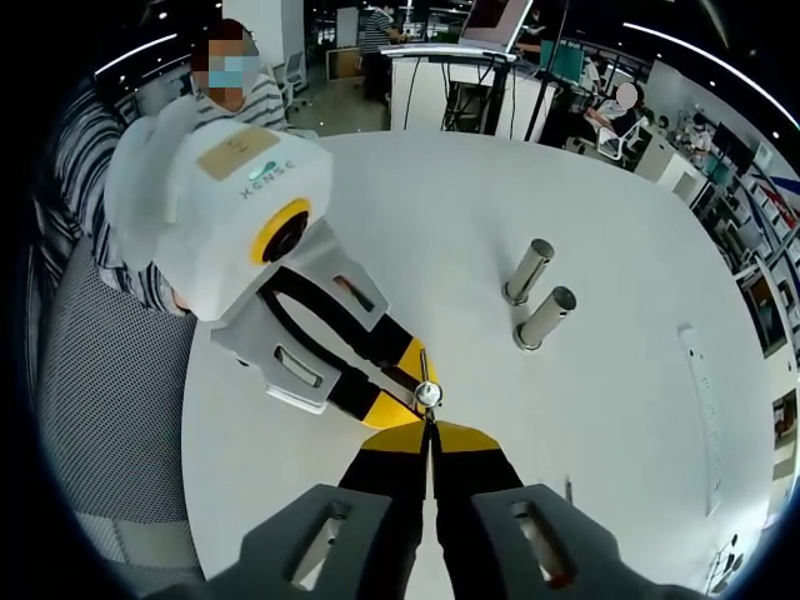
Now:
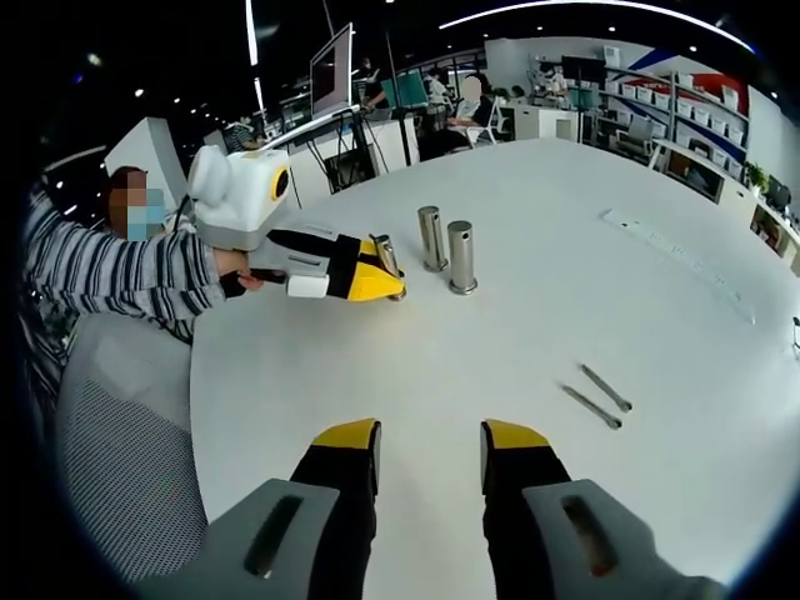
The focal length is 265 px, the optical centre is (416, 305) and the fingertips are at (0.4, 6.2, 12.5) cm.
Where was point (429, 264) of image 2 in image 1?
[509, 290]
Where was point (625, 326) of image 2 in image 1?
[622, 464]
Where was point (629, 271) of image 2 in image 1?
[663, 411]
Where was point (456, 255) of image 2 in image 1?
[541, 314]
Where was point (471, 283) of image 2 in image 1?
[536, 343]
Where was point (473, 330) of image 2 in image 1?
[508, 397]
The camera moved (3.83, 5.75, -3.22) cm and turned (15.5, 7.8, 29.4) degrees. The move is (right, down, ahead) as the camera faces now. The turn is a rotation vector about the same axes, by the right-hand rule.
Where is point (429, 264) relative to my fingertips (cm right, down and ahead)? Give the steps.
Same point in image 1: (509, 290)
Lens distortion: small
Without the rotation = (509, 290) rotated by (-15.5, -7.8, -29.4) degrees = (471, 325)
Parallax in y = 325 - 264 = 61 px
Pixels from centre = 325 - 305 = 20 px
Depth = (focal length * move down - pixels from centre * move ahead) / parallax = (265 * 5.75 - 20 * (-3.22)) / 61 = (1523.75 - (-64.4)) / 61 = 1588.15 / 61 = 26.0 cm
Right of the camera = (x - centre x) * depth / focal length = (429 - 416) * 26.0 / 265 = 1.3 cm
Down from the camera = (y - centre y) * depth / focal length = (264 - 305) * 26.0 / 265 = -4.0 cm
From the fingertips = (right, down, depth) - fingertips = (1.3, -4.0, 26.0) - (0.4, 6.2, 12.5) = (0.9, -10.2, 13.5) cm
Would closing now pinch that exact spot? no
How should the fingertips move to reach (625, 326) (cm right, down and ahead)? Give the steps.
Same point in image 1: (622, 464)
Lens distortion: too large to triangulate
Depth by eye ~ 17.6 cm
Right of the camera ~ 18.1 cm
Down from the camera ~ 1.9 cm
From the fingertips = (right, down, depth) - fingertips = (18.1, 1.9, 17.6) - (0.4, 6.2, 12.5) = (17.7, -4.3, 5.1) cm
Would closing now pinch that exact spot? no
